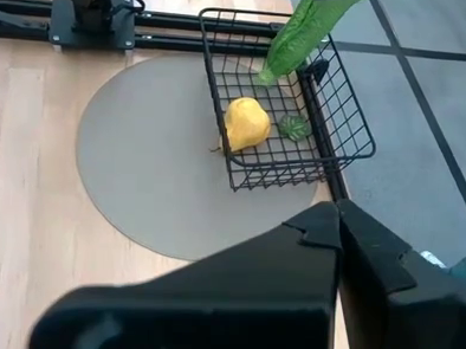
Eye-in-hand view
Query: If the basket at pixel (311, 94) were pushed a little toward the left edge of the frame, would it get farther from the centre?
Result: no
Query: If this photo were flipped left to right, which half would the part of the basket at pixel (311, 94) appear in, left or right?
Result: left
